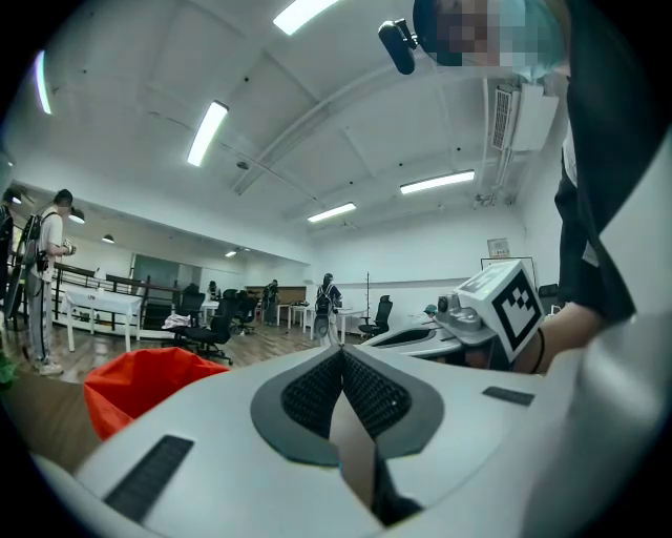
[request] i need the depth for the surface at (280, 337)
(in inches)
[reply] approx. 138.3 in
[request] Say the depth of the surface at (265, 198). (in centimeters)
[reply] approx. 357.5 cm
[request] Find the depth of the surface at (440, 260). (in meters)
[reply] approx. 3.145 m
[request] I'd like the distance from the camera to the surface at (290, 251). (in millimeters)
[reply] approx. 4363 mm
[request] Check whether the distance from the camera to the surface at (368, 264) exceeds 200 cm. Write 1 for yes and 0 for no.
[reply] 1
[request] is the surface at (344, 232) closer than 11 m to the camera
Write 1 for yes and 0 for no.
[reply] 1
